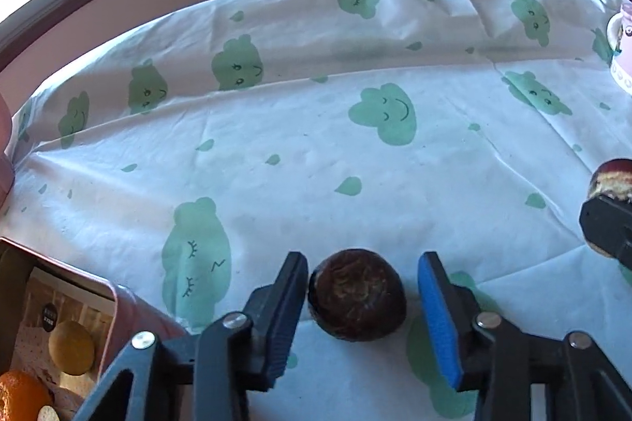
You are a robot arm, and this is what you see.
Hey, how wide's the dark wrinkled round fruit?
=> 35 millimeters
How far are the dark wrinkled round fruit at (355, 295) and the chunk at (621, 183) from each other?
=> 111 millimeters
